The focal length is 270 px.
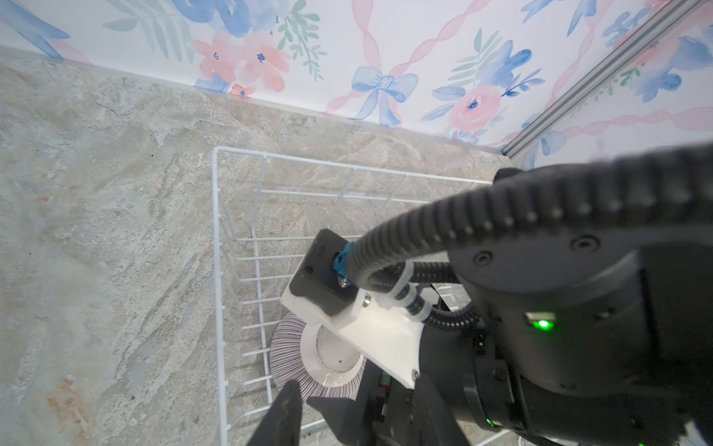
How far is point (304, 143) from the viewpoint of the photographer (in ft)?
1.613

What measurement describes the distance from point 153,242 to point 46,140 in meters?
0.166

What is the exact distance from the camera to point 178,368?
26.9 centimetres

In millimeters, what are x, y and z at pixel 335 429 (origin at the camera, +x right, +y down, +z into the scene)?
(-13, 116, 160)

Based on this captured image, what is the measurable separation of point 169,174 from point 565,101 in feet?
2.964

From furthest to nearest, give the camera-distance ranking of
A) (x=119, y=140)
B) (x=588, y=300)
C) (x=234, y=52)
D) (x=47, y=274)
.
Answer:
(x=234, y=52), (x=119, y=140), (x=47, y=274), (x=588, y=300)

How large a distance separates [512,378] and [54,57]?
60.8 centimetres

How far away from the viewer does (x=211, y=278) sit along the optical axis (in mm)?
322

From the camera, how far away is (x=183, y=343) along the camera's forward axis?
28.1cm

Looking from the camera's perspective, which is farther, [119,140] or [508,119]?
[508,119]

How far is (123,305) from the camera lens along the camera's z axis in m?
0.274

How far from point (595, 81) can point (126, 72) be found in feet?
3.148

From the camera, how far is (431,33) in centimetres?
50.9

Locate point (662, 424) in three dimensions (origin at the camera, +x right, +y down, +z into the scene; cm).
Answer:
(11.2, 6.9, 9.9)

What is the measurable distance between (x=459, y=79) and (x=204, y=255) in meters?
0.591

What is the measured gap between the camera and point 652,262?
2.71 inches

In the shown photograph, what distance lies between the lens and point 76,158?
319mm

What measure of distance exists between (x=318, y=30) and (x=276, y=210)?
279 mm

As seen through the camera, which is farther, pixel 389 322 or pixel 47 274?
pixel 47 274

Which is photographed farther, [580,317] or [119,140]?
[119,140]

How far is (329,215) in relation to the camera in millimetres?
443

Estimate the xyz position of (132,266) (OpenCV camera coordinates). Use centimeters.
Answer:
(-24.3, 4.5, 29.3)

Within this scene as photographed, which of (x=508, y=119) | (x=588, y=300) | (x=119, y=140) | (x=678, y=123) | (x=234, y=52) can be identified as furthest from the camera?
(x=508, y=119)
